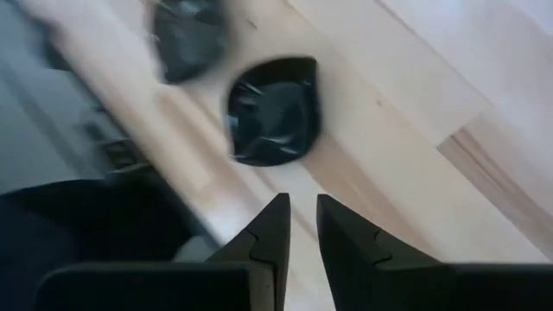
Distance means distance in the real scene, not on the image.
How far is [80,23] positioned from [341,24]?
0.367m

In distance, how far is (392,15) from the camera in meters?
0.201

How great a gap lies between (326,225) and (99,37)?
0.417 meters

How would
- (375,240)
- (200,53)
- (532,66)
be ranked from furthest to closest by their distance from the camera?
(200,53), (532,66), (375,240)

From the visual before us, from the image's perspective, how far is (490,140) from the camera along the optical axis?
192 mm

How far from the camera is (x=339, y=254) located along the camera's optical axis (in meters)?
0.078

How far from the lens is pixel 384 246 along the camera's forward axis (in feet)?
0.210

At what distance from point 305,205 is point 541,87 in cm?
19.6

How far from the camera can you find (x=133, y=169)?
35.8 centimetres

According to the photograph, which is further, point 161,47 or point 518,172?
point 161,47

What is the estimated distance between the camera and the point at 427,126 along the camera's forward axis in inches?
8.20

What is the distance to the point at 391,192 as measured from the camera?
0.234 meters

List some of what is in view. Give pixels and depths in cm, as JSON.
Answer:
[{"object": "leaf plate", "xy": [272, 110], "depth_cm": 24.3}]

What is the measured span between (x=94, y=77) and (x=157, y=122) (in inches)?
5.16

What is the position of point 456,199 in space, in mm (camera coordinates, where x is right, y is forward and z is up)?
(138, 211, -34)

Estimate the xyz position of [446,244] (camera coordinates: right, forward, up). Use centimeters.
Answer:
(13.7, 22.3, -7.2)

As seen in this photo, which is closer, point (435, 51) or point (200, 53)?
point (435, 51)

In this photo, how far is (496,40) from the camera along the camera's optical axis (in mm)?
177
